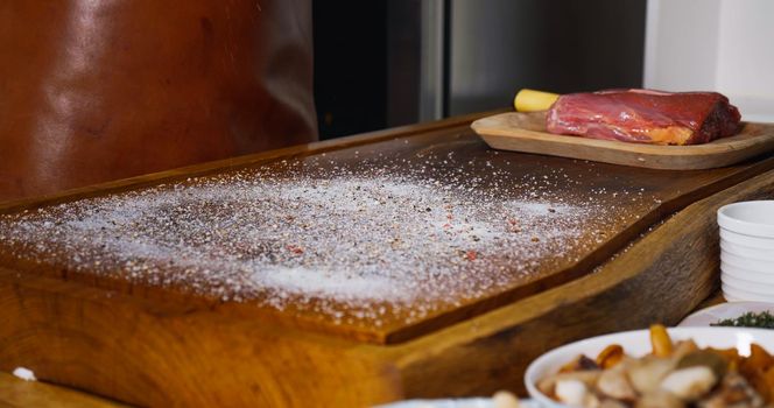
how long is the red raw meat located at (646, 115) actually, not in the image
0.19 metres
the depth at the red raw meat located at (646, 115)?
1.65 metres
